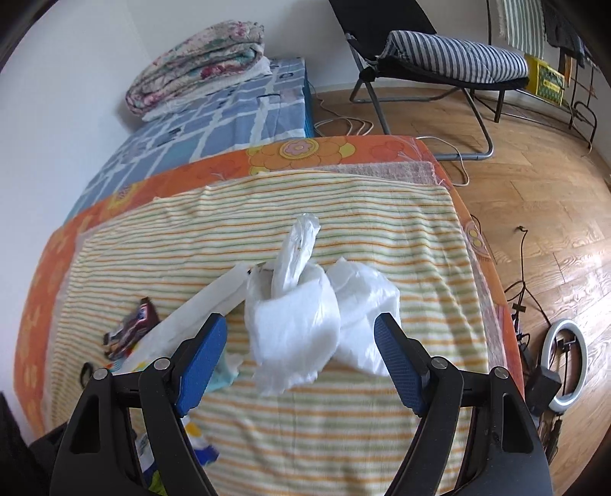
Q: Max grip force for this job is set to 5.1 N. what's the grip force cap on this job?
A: The grip force cap is 5.1 N.
Q: How much distance lies between the folded quilt at (198, 69) and the spot at (377, 81), point to point? Use meters. Digits only.
A: 1.119
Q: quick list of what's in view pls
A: white plastic bags, striped cloth, bed, folded quilt, folding chair, striped pillow, white ring, cables
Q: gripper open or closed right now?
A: Open
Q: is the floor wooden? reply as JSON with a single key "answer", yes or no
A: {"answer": "yes"}
